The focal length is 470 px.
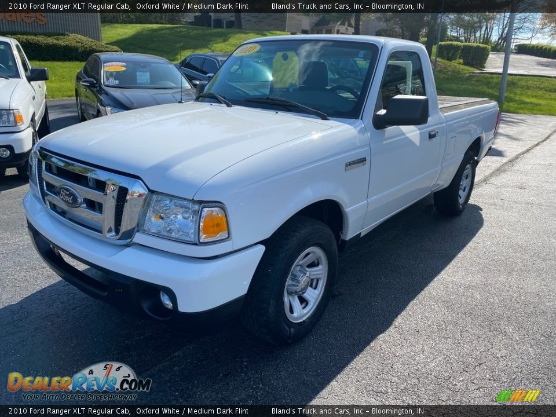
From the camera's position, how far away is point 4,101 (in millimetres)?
5703

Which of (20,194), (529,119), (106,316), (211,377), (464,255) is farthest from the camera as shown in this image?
(529,119)

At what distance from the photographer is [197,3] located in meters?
43.8

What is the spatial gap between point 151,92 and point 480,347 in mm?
6787

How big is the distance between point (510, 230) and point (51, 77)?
1684 cm

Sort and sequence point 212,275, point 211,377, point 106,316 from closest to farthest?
point 212,275
point 211,377
point 106,316

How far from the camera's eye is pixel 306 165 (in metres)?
2.85

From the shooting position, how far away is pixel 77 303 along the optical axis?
352 cm

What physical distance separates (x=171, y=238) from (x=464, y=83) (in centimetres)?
2635

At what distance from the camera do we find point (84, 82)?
27.4 feet

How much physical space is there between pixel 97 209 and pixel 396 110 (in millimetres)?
2109

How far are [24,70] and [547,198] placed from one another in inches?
321

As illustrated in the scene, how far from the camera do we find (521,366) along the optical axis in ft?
9.93

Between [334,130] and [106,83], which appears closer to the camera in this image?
[334,130]

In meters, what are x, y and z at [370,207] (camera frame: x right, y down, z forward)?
(0.71, -0.01, 3.59)

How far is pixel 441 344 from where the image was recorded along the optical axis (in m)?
3.24

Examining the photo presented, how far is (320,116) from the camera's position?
3.43 metres

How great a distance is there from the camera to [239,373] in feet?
9.33

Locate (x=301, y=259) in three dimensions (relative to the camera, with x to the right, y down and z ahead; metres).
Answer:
(0.15, 0.33, 3.02)

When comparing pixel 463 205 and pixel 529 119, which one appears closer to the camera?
pixel 463 205

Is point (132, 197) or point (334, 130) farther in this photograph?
point (334, 130)

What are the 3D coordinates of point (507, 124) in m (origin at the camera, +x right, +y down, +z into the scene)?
(7.00, -2.55, 14.23)

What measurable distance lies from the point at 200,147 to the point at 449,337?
7.16 ft
